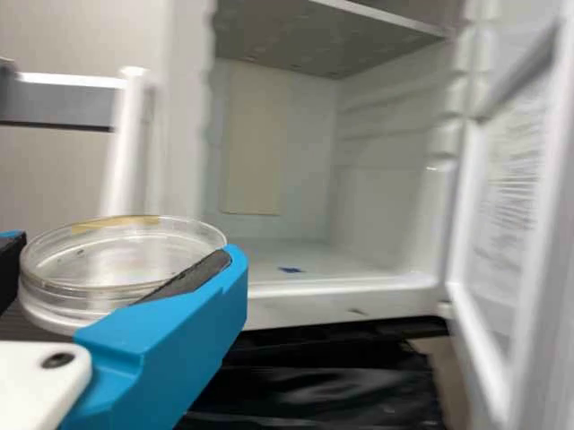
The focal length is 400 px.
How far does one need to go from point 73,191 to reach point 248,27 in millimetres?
456

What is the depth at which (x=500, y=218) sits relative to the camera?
318mm

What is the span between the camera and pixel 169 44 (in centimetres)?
29.2

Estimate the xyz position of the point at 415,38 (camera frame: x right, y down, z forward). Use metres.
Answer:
(0.145, -0.199, 0.457)

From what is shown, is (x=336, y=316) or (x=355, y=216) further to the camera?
(x=355, y=216)

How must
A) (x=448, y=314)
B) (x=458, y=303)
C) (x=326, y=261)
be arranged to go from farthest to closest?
(x=326, y=261), (x=448, y=314), (x=458, y=303)

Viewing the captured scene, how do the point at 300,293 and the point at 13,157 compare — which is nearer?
the point at 300,293

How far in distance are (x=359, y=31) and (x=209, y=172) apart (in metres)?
0.282

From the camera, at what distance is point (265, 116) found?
62.3 centimetres

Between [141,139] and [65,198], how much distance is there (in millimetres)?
457

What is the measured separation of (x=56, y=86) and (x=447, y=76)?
39.2 centimetres

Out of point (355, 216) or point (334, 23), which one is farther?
point (355, 216)

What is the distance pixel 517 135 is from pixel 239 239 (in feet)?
1.327

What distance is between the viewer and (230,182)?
2.009ft

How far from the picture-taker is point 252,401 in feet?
1.160

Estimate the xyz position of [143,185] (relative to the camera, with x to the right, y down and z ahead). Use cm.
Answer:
(-12.8, -2.6, 36.3)

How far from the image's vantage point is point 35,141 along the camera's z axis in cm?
72.0

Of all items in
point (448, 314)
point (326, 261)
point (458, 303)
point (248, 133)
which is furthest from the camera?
point (248, 133)

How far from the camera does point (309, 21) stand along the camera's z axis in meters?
0.444

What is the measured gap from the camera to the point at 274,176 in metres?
0.637

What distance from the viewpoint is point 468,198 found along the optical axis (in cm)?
39.4

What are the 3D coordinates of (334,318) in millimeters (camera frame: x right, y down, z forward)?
(47, 103, 398)

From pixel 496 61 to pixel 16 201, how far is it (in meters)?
0.776
